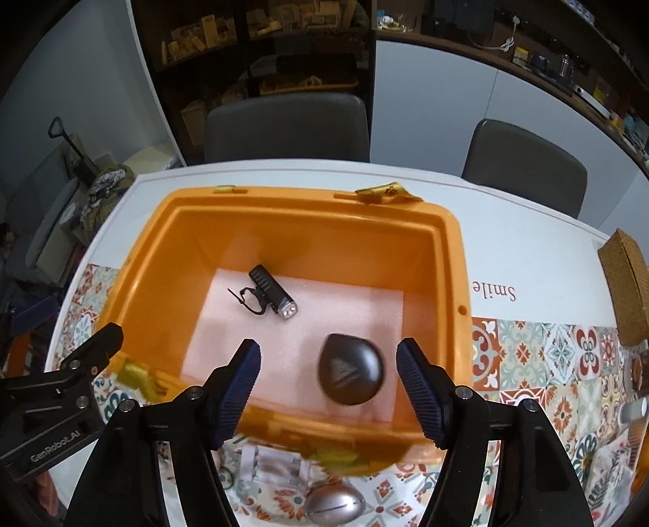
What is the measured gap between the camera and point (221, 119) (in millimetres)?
444

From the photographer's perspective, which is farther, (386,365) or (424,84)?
(424,84)

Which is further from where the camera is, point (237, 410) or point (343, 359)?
point (343, 359)

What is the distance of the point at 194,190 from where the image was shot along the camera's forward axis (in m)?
0.224

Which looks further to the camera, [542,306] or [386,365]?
[542,306]

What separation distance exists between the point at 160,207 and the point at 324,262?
19.3 centimetres

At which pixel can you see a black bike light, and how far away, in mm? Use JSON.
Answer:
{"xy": [272, 294], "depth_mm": 275}

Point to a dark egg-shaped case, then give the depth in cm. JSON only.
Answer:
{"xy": [351, 369], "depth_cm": 20.1}

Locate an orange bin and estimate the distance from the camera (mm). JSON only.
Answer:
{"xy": [450, 292], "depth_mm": 160}

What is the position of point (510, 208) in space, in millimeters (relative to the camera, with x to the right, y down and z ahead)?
(373, -144, 396)

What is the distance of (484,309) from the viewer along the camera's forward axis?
29.8 centimetres

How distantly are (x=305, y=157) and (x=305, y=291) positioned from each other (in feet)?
1.124

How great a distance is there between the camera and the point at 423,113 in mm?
638

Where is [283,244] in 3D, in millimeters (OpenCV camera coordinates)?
(-46, -36, 256)

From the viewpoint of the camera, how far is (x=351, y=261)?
0.263 meters

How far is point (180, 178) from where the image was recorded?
1.575 ft

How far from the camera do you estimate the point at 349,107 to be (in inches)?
16.58

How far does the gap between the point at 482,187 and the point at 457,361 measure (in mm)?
444

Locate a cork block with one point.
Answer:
[627, 284]

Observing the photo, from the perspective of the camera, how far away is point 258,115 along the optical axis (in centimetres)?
44.4

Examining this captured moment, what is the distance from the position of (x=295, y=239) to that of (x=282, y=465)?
246mm
